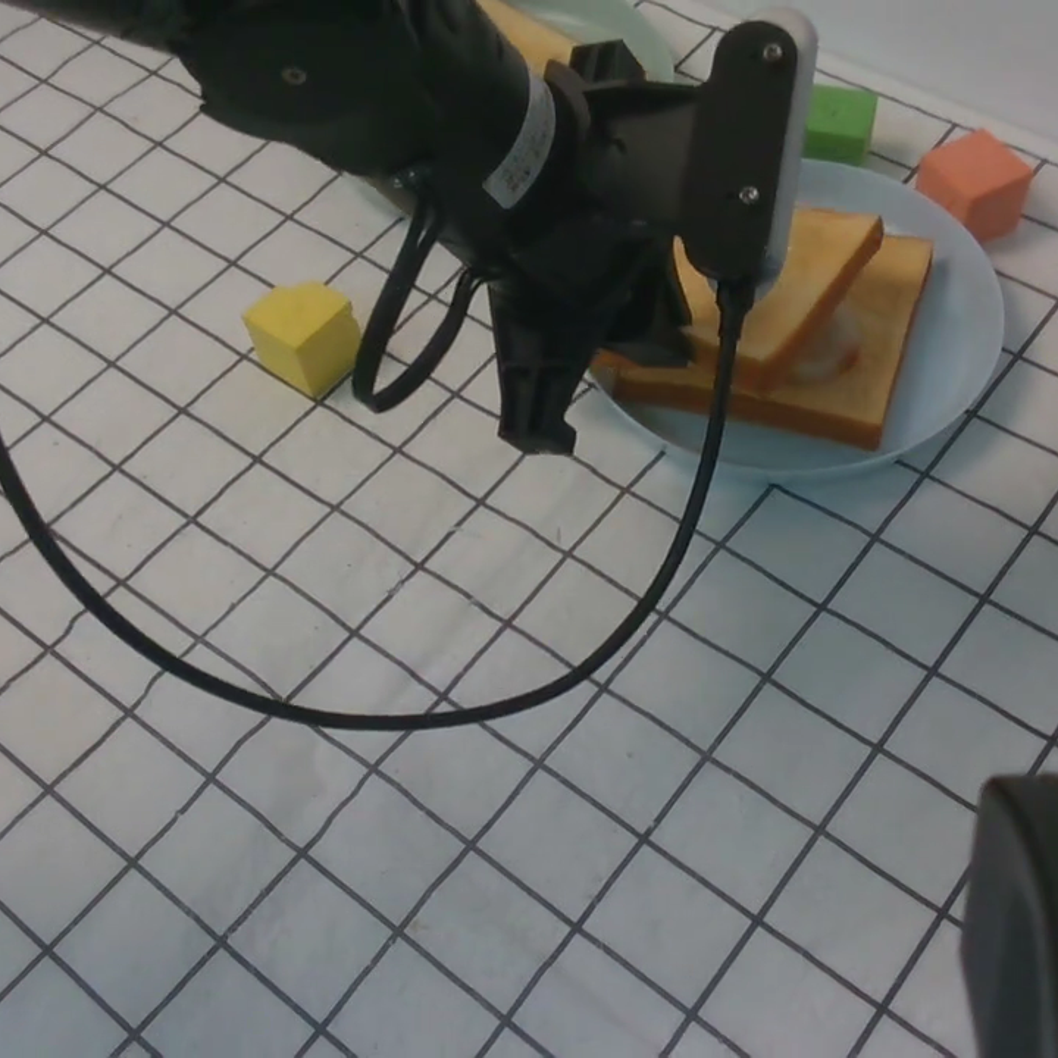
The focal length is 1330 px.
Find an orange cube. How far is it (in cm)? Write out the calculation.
Pixel: (972, 174)
Edges: (937, 147), (1020, 215)
Span in pixels = sqrt((1020 - 937)**2 + (215 - 147)**2) = 107 px
True span ~ 5.0 cm
Depth = focal length * true span / span in pixels = 1330 * 5.0 / 107 = 62.1 cm
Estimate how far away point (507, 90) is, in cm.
36.8
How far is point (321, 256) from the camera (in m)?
0.675
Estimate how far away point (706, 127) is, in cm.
39.7
